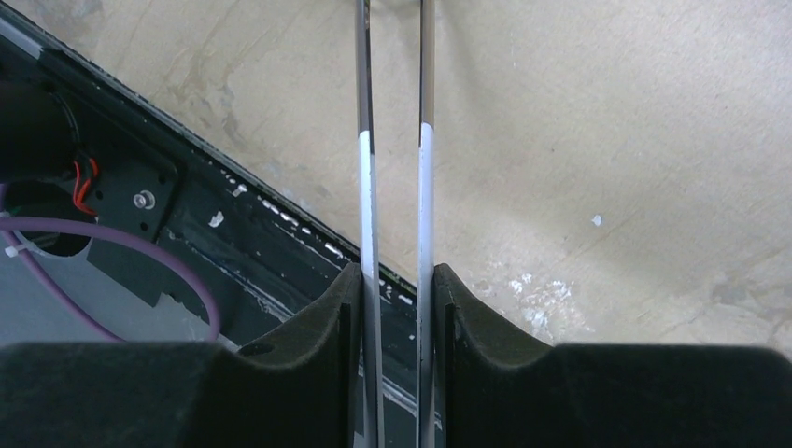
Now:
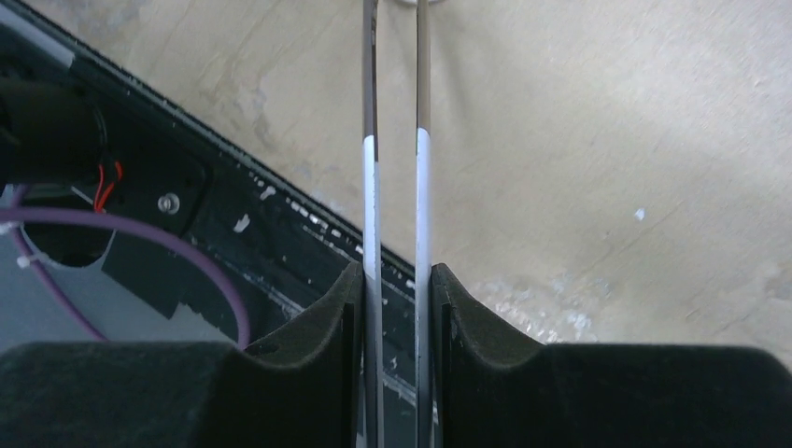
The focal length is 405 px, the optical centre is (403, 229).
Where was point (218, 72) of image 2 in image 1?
[185, 68]
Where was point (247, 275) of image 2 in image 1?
[223, 269]
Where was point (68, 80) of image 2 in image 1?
[37, 75]
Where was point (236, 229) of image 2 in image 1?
[212, 224]
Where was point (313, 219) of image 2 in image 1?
[284, 217]
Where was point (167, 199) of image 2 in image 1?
[142, 196]
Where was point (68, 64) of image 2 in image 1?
[36, 56]
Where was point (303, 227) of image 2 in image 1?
[274, 224]
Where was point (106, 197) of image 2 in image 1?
[83, 192]
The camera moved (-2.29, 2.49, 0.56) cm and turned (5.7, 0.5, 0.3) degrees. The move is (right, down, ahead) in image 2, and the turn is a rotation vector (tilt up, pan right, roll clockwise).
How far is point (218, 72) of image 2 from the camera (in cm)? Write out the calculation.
Match in image 1: (185, 68)
Lens distortion: small
Corrected for the turn = (185, 68) rotated by (-5.7, -0.5, -0.3) degrees = (187, 114)
Parallax in y = 114 - 72 = 42 px
Pixels from centre = 114 - 229 = -115 px
Depth = (focal length * move down - pixels from centre * move ahead) / parallax = (405 * 2.49 - (-115) * 0.56) / 42 = (1008.45 - (-64.4)) / 42 = 1072.85 / 42 = 25.5 cm
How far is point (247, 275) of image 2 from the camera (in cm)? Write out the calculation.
Match in image 1: (223, 269)
Lens distortion: small
Corrected for the turn = (223, 269) rotated by (-5.7, -0.5, -0.3) degrees = (216, 311)
Parallax in y = 311 - 275 = 36 px
Pixels from centre = 311 - 229 = 82 px
Depth = (focal length * move down - pixels from centre * move ahead) / parallax = (405 * 2.49 - 82 * 0.56) / 36 = (1008.45 - 45.92) / 36 = 962.53 / 36 = 26.7 cm
